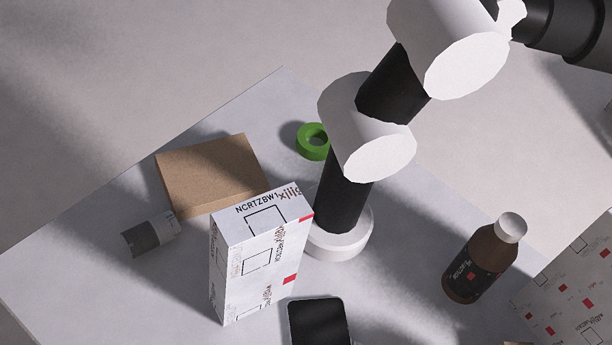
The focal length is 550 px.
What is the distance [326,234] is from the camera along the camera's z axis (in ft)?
2.15

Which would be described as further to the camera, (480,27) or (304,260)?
(304,260)

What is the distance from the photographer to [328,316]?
62.3 centimetres

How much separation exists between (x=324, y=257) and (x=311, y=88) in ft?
0.96

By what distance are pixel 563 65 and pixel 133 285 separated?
188.3cm

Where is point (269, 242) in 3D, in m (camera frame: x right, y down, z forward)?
(-0.033, 0.063, 0.497)

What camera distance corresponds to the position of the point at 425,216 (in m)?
0.73

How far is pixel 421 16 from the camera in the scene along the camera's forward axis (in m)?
0.45

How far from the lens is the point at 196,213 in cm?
67.8

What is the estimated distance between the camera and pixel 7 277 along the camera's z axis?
605mm

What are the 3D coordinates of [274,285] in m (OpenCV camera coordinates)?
(-0.033, 0.120, 0.590)

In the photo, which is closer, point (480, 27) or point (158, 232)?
point (480, 27)

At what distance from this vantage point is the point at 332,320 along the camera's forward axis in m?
0.62

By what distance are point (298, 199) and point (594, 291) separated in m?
0.31

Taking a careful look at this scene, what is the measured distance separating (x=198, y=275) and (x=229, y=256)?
0.584 ft

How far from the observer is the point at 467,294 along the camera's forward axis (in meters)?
0.64

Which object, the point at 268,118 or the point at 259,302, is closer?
the point at 259,302
